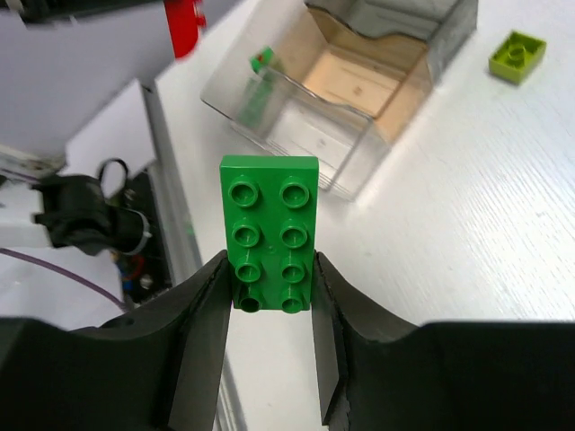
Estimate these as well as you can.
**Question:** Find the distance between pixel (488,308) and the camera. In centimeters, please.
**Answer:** 29.6 cm.

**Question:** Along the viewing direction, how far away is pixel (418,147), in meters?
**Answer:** 0.357 m.

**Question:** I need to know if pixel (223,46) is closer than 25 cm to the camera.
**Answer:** No.

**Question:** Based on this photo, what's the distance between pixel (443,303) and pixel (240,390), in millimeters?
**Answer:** 240 mm.

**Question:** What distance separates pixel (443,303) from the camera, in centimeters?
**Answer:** 31.4 cm.

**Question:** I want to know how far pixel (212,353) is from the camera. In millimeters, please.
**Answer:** 108 mm.

